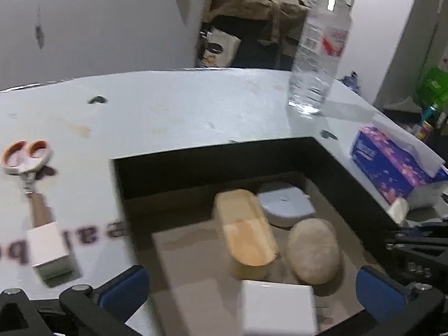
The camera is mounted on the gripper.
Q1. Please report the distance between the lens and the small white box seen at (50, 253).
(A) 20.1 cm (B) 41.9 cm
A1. (A) 20.1 cm

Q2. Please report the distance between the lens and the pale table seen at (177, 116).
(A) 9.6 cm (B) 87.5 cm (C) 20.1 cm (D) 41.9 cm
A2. (D) 41.9 cm

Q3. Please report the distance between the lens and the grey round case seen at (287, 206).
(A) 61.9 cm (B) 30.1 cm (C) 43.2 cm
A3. (B) 30.1 cm

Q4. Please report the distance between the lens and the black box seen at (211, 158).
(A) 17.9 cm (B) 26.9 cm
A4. (B) 26.9 cm

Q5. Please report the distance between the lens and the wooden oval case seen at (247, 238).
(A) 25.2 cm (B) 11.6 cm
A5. (A) 25.2 cm

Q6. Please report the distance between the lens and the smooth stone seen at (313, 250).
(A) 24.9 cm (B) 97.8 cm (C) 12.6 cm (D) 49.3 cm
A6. (A) 24.9 cm

